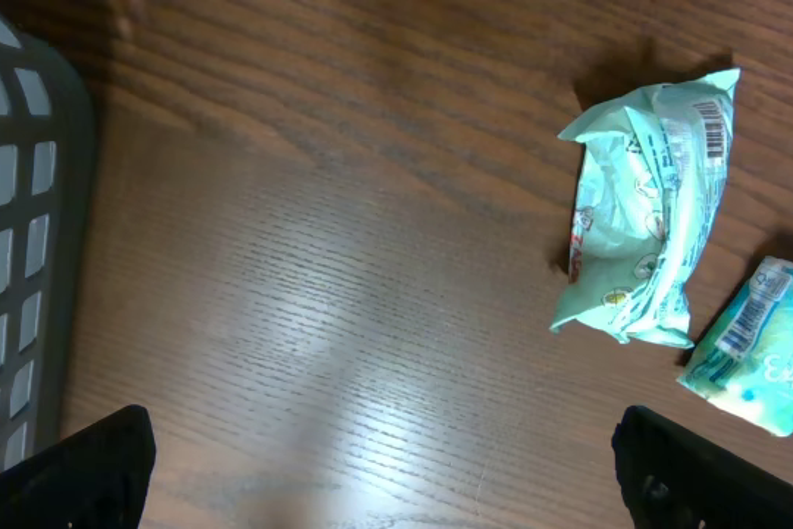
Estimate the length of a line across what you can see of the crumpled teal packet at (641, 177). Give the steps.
Real size ≈ 11.3 cm
Opposite edges: (625, 343), (650, 86)
Size in the image = √((650 − 625)² + (343 − 86)²) = 258 px
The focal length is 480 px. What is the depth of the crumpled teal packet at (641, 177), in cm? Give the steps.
Distance from the camera = focal length × real size / size in the image = 480 × 11.3 / 258 = 21.0 cm
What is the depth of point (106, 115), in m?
0.233
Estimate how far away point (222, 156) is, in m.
0.236
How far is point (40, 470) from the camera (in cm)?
7.0
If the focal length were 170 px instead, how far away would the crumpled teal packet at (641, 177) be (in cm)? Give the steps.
Distance from the camera = focal length × real size / size in the image = 170 × 11.3 / 258 = 7.4 cm
